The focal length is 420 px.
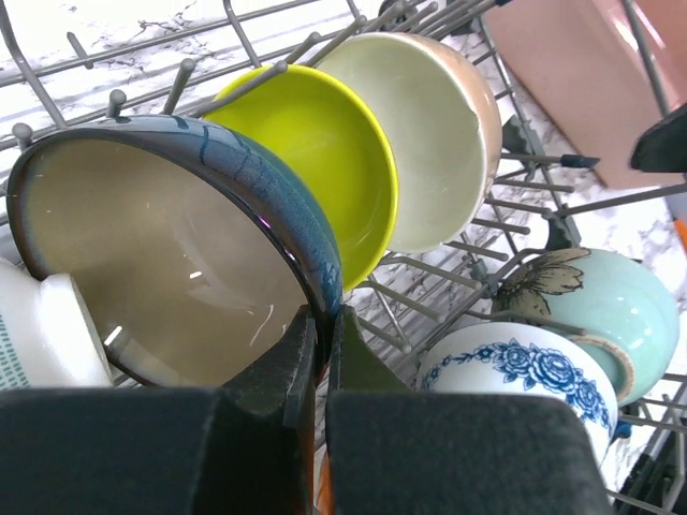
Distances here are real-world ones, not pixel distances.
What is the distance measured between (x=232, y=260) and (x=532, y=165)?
23.3cm

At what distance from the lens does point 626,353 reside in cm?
24.1

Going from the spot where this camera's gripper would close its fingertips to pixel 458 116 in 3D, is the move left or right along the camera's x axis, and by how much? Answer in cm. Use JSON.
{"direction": "right", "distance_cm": 5.7}

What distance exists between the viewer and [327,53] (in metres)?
0.204

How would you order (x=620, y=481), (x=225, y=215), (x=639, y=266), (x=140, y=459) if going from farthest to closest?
1. (x=620, y=481)
2. (x=639, y=266)
3. (x=225, y=215)
4. (x=140, y=459)

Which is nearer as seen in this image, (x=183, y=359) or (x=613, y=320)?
(x=183, y=359)

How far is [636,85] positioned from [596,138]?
84 mm

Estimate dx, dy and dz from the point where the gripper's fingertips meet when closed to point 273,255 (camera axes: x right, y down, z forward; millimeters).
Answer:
(-23, -22, 21)

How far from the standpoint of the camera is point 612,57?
0.346 metres

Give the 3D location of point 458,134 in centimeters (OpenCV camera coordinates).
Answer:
(5.2, -5.9, 19.4)

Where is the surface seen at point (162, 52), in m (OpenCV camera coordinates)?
(-0.115, -0.131, 0.259)

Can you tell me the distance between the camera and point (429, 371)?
25.9cm

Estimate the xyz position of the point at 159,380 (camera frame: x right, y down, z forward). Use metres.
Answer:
(-0.078, 0.049, 0.174)

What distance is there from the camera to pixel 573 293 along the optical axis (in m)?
0.262

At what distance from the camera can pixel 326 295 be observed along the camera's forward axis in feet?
0.406

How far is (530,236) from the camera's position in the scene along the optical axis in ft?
1.369

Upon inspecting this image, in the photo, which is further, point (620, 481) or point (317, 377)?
point (620, 481)

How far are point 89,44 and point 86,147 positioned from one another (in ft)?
0.508

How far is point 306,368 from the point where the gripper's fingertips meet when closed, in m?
0.057

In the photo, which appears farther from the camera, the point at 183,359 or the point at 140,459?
the point at 183,359

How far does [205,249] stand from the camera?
17.7 cm

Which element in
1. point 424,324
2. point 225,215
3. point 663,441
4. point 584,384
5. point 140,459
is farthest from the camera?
point 663,441

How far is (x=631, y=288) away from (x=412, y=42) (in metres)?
0.203

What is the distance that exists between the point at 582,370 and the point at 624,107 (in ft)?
0.931

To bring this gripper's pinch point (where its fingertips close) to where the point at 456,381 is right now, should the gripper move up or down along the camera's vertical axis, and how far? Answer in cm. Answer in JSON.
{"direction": "down", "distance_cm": 4.8}

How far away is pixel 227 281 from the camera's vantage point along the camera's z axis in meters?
0.180

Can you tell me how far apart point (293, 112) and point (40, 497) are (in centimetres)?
20.4
